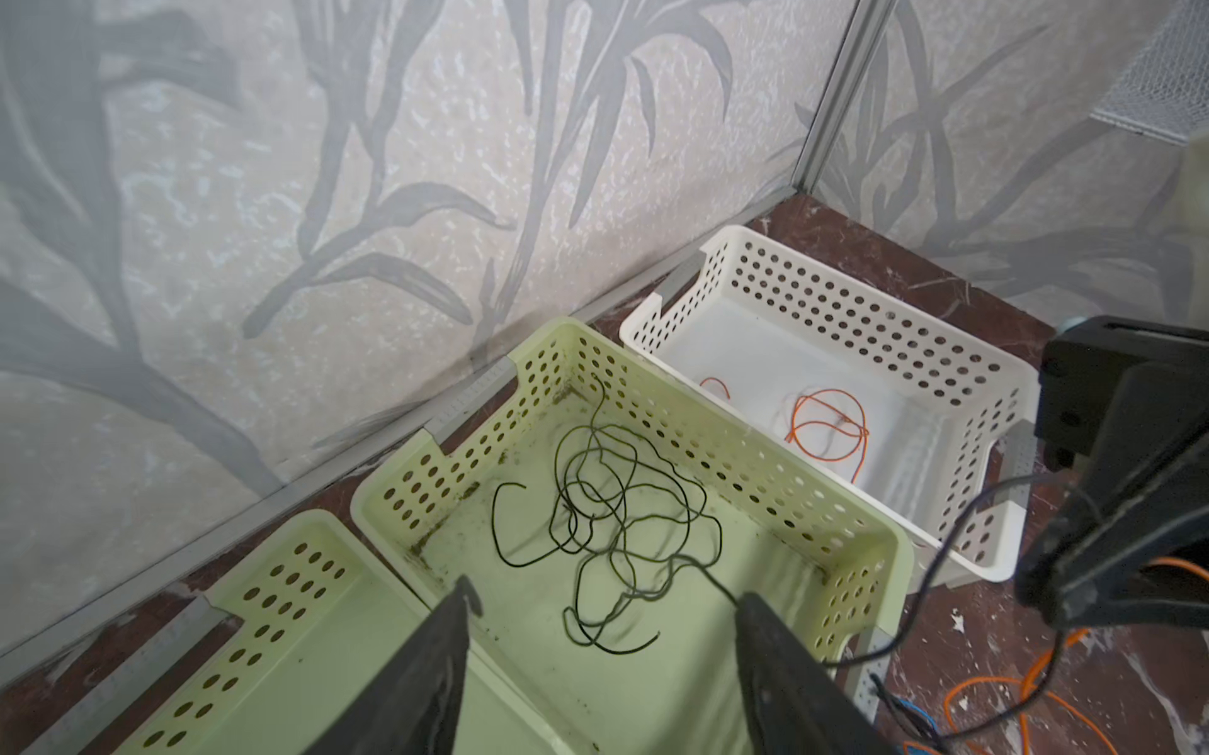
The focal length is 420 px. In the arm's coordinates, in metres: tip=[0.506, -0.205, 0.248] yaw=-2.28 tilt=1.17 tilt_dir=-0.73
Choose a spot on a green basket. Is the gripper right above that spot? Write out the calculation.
Green basket: pixel (812, 548)
Where the gripper would land: (591, 708)
Gap right in the image ≈ 0.168 m
Gap up in the image ≈ 0.091 m
Image right, in the arm's axes = (cos(yaw), sin(yaw)) = (cos(-2.28), sin(-2.28)) = (-0.651, -0.759)
Image up, in the arm's axes = (-sin(yaw), cos(yaw)) = (0.759, -0.651)
Move = gap right × image right + gap up × image up = 0.168 × (-0.651, -0.759) + 0.091 × (0.759, -0.651) = (-0.040, -0.187) m
Goal = tip + move = (0.506, -0.205) + (-0.040, -0.187) = (0.466, -0.392) m
Distance to move = √((-0.040)² + (-0.187)²) = 0.191 m
Lined up (within 0.02 m)? 0.191 ≥ 0.02, so no
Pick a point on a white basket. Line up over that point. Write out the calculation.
White basket: pixel (778, 326)
Where the gripper would land: (591, 708)
Gap right in the image ≈ 0.209 m
Gap up in the image ≈ 0.328 m
Image right, in the arm's axes = (cos(yaw), sin(yaw)) = (cos(-2.28), sin(-2.28)) = (-0.651, -0.759)
Image up, in the arm's axes = (-sin(yaw), cos(yaw)) = (0.759, -0.651)
Move = gap right × image right + gap up × image up = 0.209 × (-0.651, -0.759) + 0.328 × (0.759, -0.651) = (0.113, -0.372) m
Goal = tip + move = (0.506, -0.205) + (0.113, -0.372) = (0.619, -0.577) m
Distance to move = √(0.113² + (-0.372)²) = 0.389 m
Lined up before moving (within 0.02 m)? 0.389 ≥ 0.02, so no
